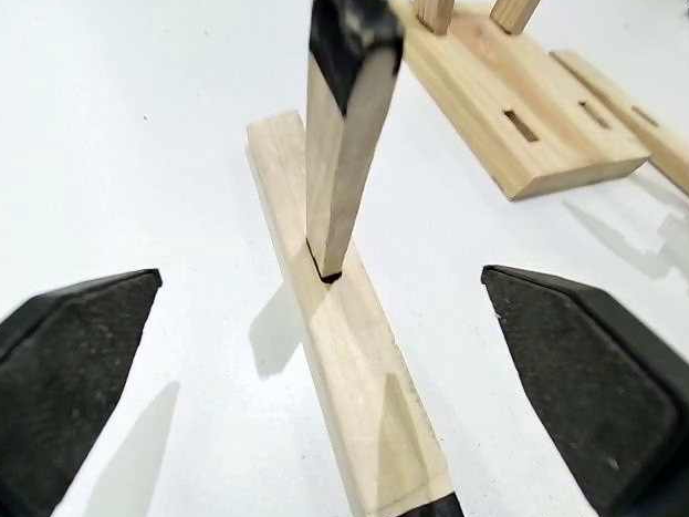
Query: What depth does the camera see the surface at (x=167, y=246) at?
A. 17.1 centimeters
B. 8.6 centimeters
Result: A
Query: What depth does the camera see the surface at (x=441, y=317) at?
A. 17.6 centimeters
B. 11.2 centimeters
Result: A
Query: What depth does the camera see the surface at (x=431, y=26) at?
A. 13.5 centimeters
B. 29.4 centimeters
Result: B
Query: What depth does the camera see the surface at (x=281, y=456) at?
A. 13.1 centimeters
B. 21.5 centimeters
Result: A
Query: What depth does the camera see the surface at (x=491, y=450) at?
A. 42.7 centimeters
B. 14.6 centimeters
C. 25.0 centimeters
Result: B
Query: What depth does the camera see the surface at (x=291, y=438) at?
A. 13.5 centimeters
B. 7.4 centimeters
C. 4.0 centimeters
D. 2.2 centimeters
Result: A
